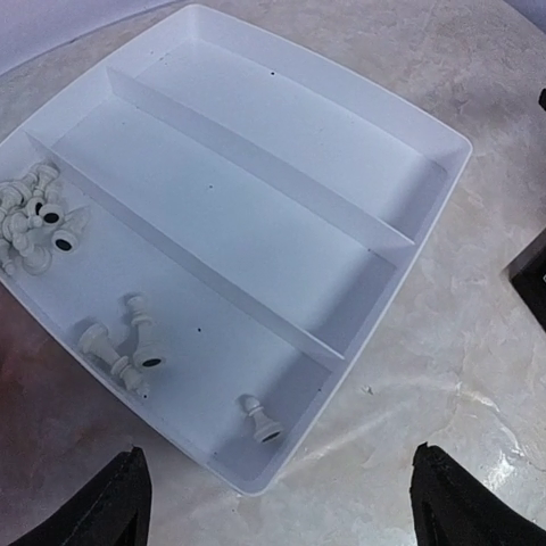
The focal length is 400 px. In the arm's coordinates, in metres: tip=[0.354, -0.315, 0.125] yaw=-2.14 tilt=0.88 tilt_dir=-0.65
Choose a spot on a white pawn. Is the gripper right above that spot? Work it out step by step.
White pawn: pixel (269, 429)
Going straight down, the gripper lands at: (258, 458)
Gap right in the image ≈ 0.005 m
Gap up in the image ≈ 0.015 m
Image right, in the arm's axes = (cos(yaw), sin(yaw)) = (cos(-2.14), sin(-2.14)) = (-0.539, -0.842)
Image up, in the arm's axes = (-sin(yaw), cos(yaw)) = (0.842, -0.539)
Move = gap right · image right + gap up · image up = 0.005 · (-0.539, -0.842) + 0.015 · (0.842, -0.539) = (0.010, -0.012) m
Target = tip + move = (0.354, -0.315) + (0.010, -0.012) = (0.364, -0.327) m
Length of the move = √(0.010² + (-0.012)²) = 0.016 m
Lined up (within 0.02 m)? 0.016 < 0.02, so yes
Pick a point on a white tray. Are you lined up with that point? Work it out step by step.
White tray: pixel (266, 192)
Going straight down, the gripper lands at: (258, 458)
Gap right in the image ≈ 0.006 m
Gap up in the image ≈ 0.164 m
Image right, in the arm's axes = (cos(yaw), sin(yaw)) = (cos(-2.14), sin(-2.14)) = (-0.539, -0.842)
Image up, in the arm's axes = (-sin(yaw), cos(yaw)) = (0.842, -0.539)
Move = gap right · image right + gap up · image up = 0.006 · (-0.539, -0.842) + 0.164 · (0.842, -0.539) = (0.135, -0.093) m
Target = tip + move = (0.354, -0.315) + (0.135, -0.093) = (0.489, -0.408) m
Length of the move = √(0.135² + (-0.093)²) = 0.164 m
Lined up (within 0.02 m)? 0.164 ≥ 0.02, so no
